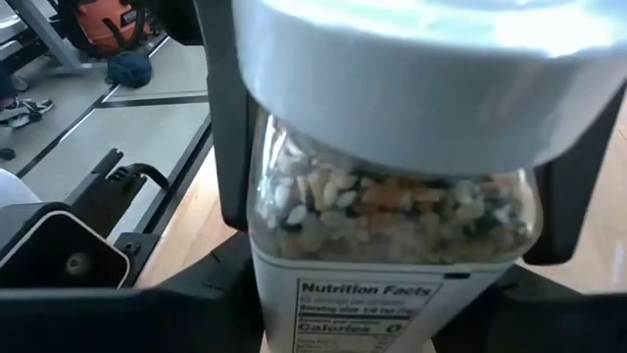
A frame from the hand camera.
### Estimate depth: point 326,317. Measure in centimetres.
6.7

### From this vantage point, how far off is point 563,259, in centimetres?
5.5

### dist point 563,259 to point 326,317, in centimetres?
4.5

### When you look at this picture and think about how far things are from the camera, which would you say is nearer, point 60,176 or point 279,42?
point 279,42

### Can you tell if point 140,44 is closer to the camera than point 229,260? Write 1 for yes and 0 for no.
0

